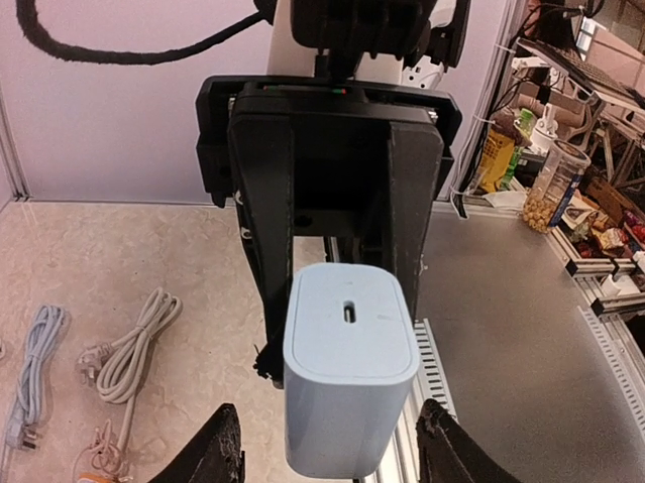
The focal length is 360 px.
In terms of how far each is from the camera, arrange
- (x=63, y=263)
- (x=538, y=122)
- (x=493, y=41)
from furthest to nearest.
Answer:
(x=538, y=122) > (x=493, y=41) > (x=63, y=263)

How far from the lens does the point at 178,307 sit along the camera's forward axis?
45.4 centimetres

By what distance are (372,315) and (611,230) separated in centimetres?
290.2

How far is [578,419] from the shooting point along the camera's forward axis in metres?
0.38

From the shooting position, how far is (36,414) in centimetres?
28.0

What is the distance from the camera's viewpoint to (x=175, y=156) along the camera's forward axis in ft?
2.14

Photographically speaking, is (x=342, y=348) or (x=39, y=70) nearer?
(x=342, y=348)

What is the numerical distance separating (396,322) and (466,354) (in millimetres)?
455

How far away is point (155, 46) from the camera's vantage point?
51.0 centimetres

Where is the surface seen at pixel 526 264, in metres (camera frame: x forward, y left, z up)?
(0.635, -0.409, -0.047)

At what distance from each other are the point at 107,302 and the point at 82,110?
40.1cm

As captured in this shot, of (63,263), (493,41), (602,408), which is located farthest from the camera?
(493,41)

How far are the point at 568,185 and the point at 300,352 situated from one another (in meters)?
0.83

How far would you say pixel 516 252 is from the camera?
2.168 feet

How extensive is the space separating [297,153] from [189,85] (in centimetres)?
55.8

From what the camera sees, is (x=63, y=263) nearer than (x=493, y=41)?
Yes

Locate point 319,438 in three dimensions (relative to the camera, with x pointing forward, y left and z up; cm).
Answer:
(7.1, 0.1, -4.3)

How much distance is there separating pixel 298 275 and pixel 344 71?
0.07 m

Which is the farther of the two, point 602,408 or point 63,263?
point 63,263

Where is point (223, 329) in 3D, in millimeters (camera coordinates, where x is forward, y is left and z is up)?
(451, 131, -116)

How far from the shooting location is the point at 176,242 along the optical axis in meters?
0.56

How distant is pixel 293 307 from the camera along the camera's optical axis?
0.08 metres

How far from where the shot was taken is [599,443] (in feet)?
1.14
